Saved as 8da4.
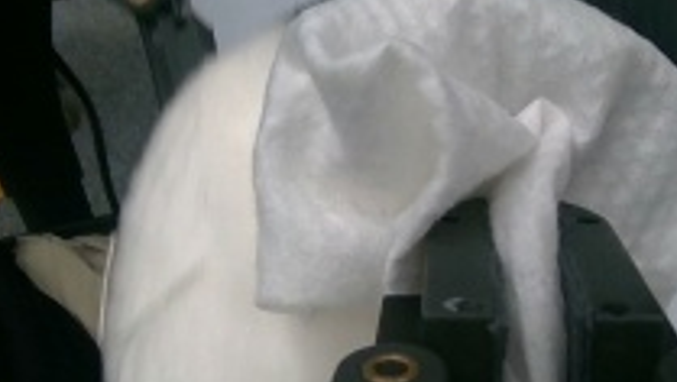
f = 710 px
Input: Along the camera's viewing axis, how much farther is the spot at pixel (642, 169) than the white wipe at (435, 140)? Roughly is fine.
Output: That's about 1 inch.
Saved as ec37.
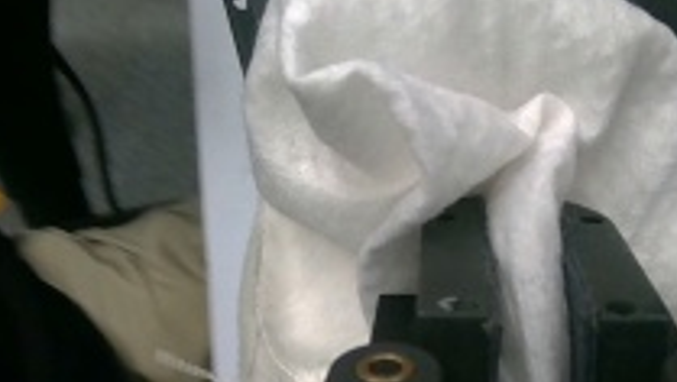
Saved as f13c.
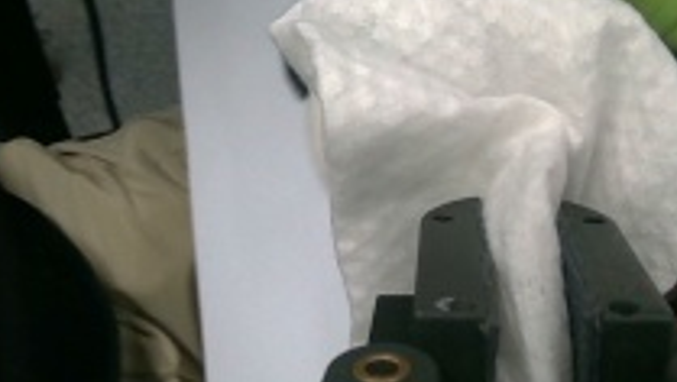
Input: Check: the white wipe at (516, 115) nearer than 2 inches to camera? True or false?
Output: false
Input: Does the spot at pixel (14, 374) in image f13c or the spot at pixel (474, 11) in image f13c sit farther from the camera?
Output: The spot at pixel (14, 374) in image f13c is the more distant one.
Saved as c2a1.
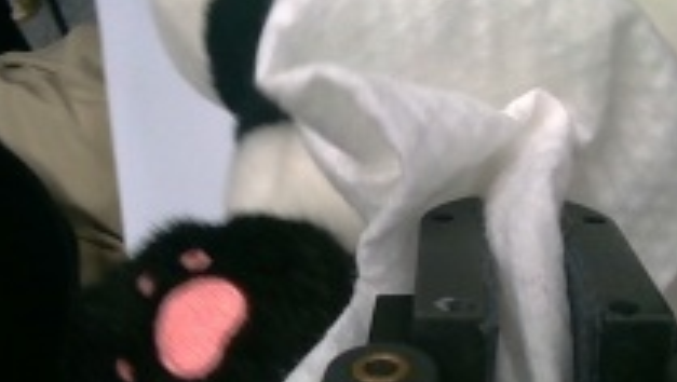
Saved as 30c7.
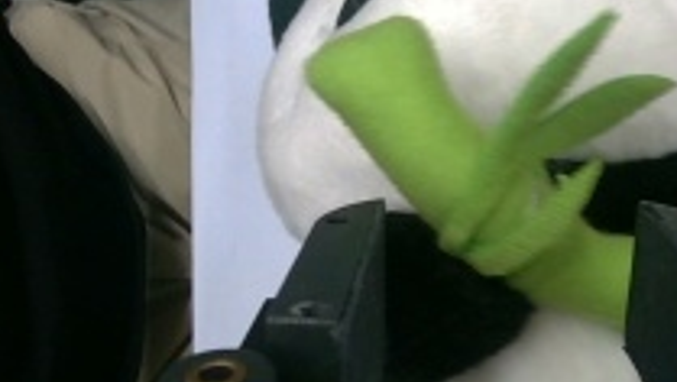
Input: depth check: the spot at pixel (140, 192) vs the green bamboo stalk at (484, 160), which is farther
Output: That's the spot at pixel (140, 192).
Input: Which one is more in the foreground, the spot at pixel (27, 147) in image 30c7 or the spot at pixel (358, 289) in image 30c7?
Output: The closer one is the spot at pixel (358, 289) in image 30c7.
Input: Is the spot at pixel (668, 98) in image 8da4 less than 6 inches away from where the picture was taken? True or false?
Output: true
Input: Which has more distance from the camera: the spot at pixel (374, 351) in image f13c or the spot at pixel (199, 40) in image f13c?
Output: The farther one is the spot at pixel (199, 40) in image f13c.
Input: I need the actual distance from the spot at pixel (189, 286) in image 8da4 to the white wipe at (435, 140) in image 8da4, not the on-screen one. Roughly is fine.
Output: roughly 2 inches
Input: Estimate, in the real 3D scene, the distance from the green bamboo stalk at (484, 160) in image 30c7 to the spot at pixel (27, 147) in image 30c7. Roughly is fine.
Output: 11 inches
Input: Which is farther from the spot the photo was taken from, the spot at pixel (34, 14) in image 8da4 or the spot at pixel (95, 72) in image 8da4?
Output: I'd go with the spot at pixel (95, 72) in image 8da4.
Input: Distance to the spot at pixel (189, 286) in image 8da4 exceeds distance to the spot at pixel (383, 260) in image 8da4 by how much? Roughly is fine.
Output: 1 inch, approximately.
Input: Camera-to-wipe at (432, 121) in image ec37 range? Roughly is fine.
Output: 4 inches or so.
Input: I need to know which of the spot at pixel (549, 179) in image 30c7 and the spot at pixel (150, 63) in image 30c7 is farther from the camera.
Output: That would be the spot at pixel (150, 63) in image 30c7.
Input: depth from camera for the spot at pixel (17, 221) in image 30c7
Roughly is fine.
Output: Depth: 13 inches.
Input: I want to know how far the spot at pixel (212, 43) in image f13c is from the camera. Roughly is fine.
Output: About 14 inches.
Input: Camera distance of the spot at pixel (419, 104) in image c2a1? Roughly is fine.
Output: 4 inches or so.
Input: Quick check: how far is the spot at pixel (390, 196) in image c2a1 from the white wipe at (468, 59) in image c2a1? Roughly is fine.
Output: 1 inch
